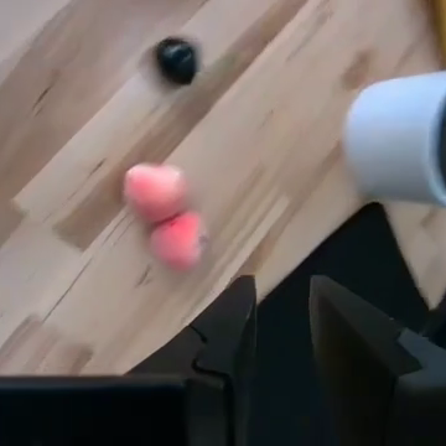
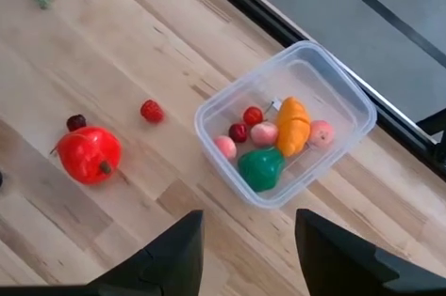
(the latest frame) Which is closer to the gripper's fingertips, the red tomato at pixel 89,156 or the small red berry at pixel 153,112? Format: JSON {"result": "red tomato"}
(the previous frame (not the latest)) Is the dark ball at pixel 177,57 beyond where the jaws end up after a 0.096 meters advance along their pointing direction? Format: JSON {"result": true}
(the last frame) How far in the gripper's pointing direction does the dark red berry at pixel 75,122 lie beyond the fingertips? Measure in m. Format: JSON {"result_m": 0.234}
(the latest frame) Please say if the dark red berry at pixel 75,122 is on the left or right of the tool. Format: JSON {"result": "left"}
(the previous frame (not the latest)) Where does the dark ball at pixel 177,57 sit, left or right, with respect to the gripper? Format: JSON {"result": "left"}
